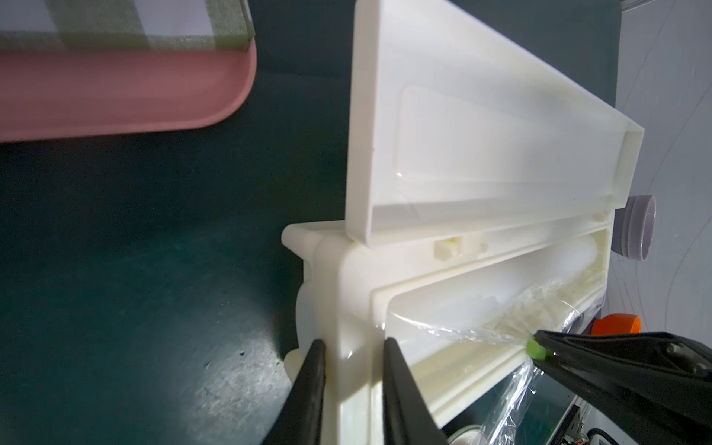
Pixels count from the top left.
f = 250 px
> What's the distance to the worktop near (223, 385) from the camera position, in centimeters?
13.6 cm
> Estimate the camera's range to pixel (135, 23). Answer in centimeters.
9.3 cm
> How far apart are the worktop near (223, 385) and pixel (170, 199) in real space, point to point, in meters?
0.096 m
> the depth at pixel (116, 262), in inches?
4.2 in
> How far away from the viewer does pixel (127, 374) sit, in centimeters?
11.3 cm
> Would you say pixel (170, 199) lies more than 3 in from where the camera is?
yes
